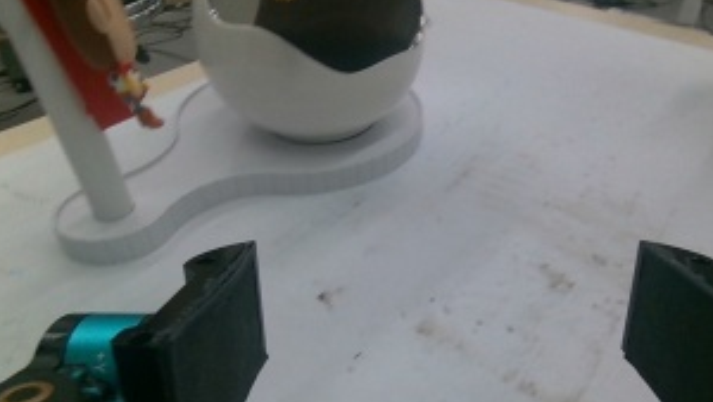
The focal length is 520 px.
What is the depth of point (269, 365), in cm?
21.7
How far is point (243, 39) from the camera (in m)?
0.262
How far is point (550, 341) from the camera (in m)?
0.233
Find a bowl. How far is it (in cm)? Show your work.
Pixel: (305, 84)
Edge pixels: (200, 61), (419, 61)
Span in the image = 419 - 200 = 219 px
Actual span ≈ 12.3 cm
Distance = focal length × actual span / span in the image = 520 × 12.3 / 219 = 29.2 cm
